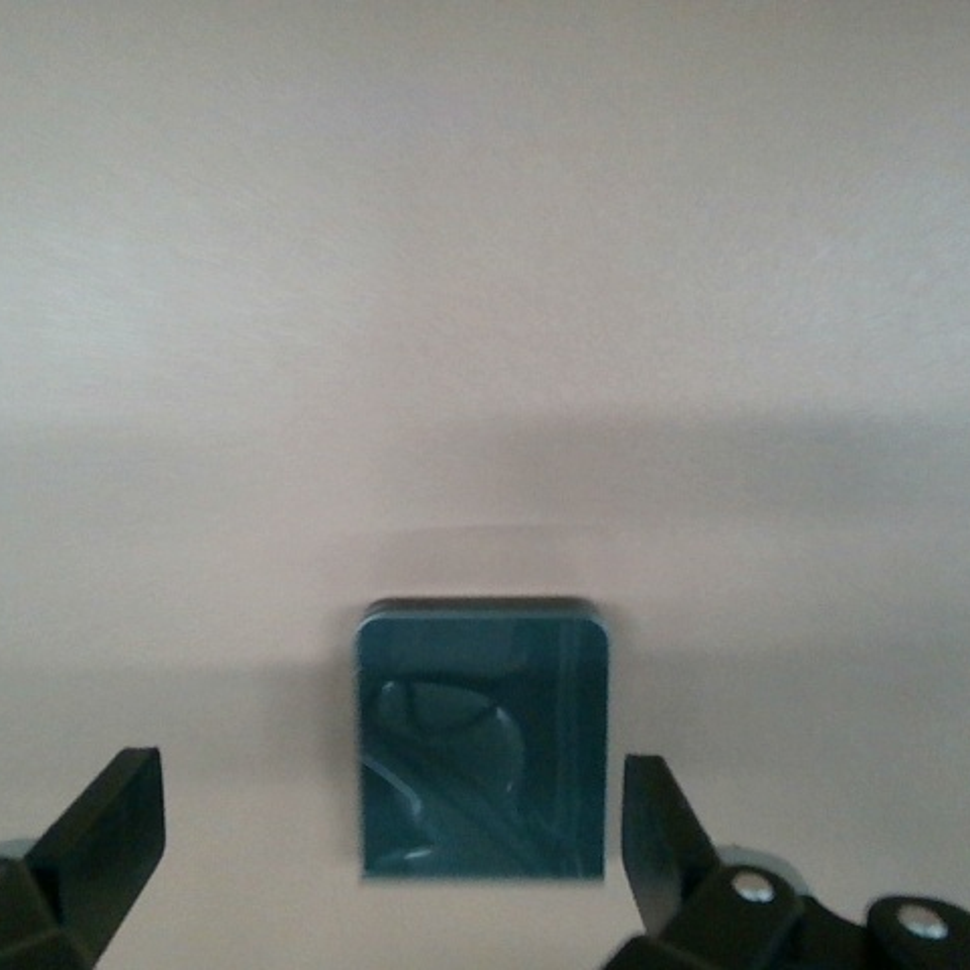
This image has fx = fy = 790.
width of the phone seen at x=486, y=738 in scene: 7.4 cm
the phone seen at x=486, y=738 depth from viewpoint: 23.0 cm
